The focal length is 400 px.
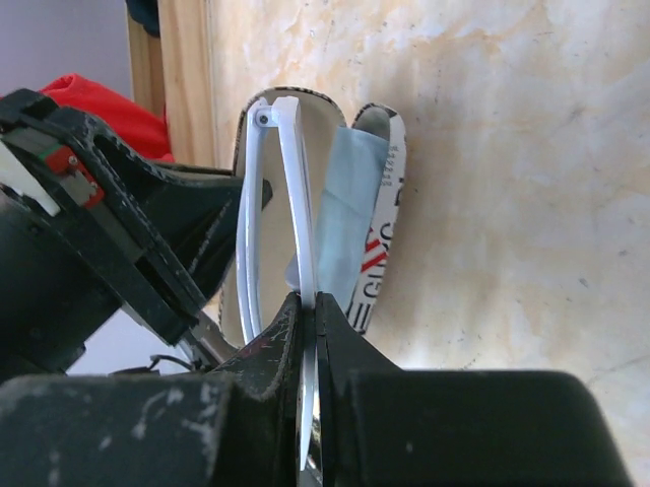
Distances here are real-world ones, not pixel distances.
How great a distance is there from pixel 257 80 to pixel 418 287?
0.817ft

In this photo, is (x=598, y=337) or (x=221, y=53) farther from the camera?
(x=221, y=53)

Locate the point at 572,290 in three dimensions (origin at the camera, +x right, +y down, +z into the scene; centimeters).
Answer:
(9.3, 1.6, 14.8)

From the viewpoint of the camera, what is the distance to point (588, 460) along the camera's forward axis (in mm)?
30

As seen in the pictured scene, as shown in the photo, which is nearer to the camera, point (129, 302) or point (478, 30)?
point (129, 302)

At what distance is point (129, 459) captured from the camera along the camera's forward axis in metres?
0.03

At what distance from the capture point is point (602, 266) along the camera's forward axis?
0.14 metres

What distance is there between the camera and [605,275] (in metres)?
0.14

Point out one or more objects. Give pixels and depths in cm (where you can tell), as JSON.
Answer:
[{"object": "open case", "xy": [384, 244], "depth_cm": 18.5}, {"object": "sunglasses", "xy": [293, 193]}, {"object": "cloth", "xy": [351, 198], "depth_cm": 19.1}]

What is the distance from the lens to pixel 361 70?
23.8 cm

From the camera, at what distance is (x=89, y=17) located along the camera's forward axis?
0.62m

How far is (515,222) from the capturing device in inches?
6.46

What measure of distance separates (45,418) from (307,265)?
0.10 m

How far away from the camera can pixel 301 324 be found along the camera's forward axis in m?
0.11

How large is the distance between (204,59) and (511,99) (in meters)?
0.38

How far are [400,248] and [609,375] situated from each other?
0.366 feet

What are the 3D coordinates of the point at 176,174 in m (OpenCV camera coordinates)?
(-0.066, -0.032, 0.175)

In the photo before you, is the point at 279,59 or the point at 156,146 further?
the point at 156,146
